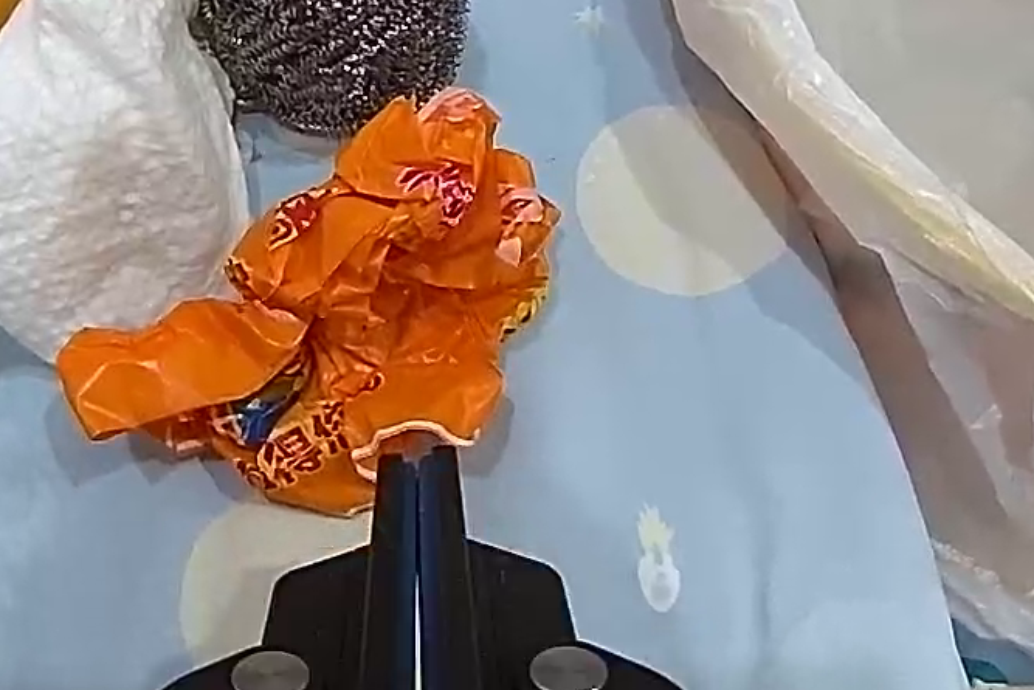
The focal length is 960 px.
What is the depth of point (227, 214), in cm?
19.7
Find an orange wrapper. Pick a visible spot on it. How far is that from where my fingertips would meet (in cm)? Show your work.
Where the fingertips would meet: at (427, 514), depth ≈ 12.9 cm
Orange wrapper: at (382, 287), depth ≈ 17.6 cm
Ahead = object depth - fingertip depth = 17.6 - 12.9 = 4.7 cm
Right of the fingertips ≈ -0.8 cm
Down from the fingertips ≈ -2.9 cm
Distance = √(ahead² + right² + down²) = √(4.7² + (-0.8)² + (-2.9)²) = 5.6 cm
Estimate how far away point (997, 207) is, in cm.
39.9
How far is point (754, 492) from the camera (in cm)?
17.6
